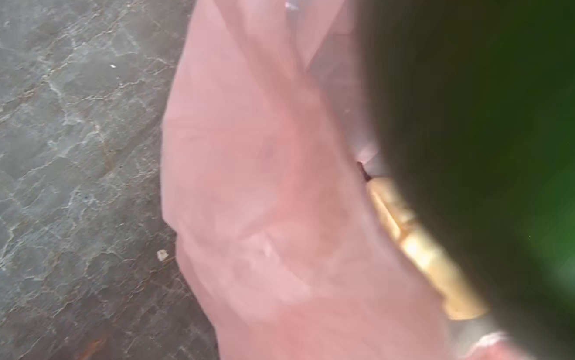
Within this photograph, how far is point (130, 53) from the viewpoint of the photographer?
0.785 feet

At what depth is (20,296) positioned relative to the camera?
183mm

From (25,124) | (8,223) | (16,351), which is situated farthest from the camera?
(25,124)

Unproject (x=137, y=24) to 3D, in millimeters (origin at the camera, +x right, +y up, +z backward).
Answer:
(-123, 118, -247)

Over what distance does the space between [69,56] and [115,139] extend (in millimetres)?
80

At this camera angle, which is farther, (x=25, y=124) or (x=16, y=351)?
(x=25, y=124)

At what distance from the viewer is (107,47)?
0.787ft

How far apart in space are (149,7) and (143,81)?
0.214ft

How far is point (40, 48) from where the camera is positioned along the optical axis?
23.6 centimetres

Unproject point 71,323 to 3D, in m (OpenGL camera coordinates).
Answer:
(-0.143, -0.088, -0.180)

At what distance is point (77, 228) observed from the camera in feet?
0.649

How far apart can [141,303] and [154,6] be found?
0.222 meters

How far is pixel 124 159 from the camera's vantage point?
21.4cm

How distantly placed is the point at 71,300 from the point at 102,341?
0.111 feet

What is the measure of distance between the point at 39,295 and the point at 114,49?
7.11 inches

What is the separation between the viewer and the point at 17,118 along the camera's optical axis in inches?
8.60

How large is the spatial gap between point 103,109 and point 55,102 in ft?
0.124

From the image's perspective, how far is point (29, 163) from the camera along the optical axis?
209 mm

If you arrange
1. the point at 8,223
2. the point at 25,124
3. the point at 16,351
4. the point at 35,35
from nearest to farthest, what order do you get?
the point at 16,351 → the point at 8,223 → the point at 25,124 → the point at 35,35

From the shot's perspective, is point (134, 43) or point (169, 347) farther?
point (134, 43)

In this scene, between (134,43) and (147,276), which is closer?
(147,276)

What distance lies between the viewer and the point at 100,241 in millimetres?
196

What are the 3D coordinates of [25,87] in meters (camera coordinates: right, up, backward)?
(-0.204, 0.067, -0.226)
